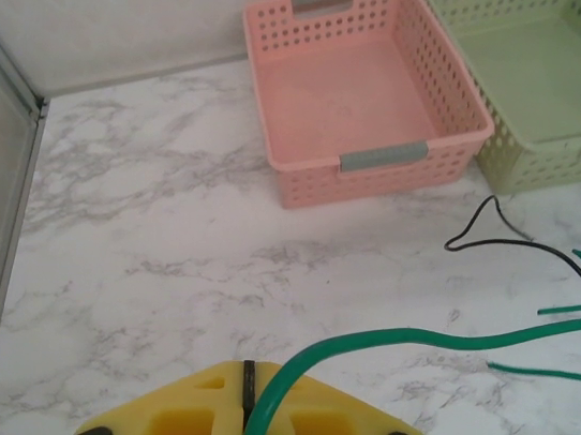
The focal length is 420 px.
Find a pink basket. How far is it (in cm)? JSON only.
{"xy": [372, 109], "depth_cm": 51.7}
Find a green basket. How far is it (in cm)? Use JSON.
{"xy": [524, 48], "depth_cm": 52.9}
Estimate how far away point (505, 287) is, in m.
0.39
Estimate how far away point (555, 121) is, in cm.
46.7
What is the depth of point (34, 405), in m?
0.40
